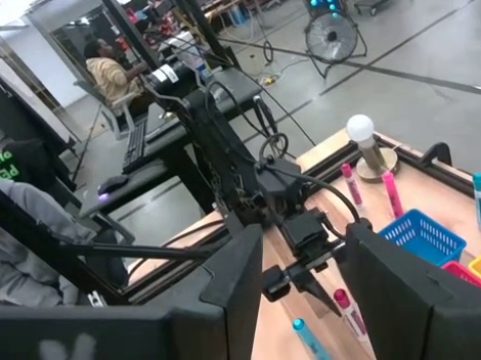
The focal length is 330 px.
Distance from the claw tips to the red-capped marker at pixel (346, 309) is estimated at 15.5 in.
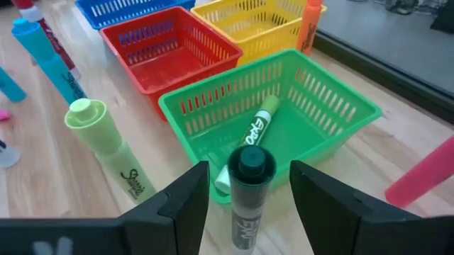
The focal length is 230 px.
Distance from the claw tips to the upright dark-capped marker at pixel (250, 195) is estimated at 0.9 in.
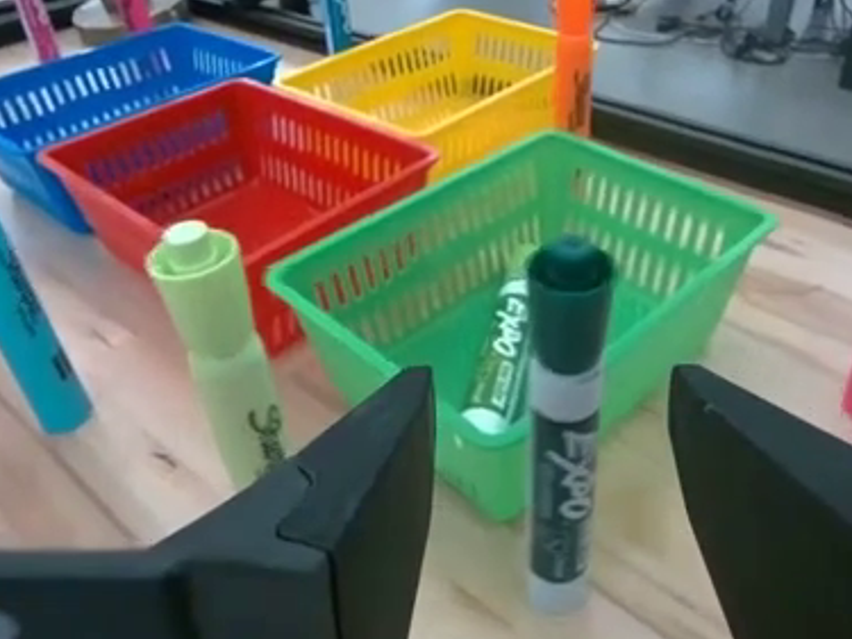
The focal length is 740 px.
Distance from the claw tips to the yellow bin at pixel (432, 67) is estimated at 15.3 in.
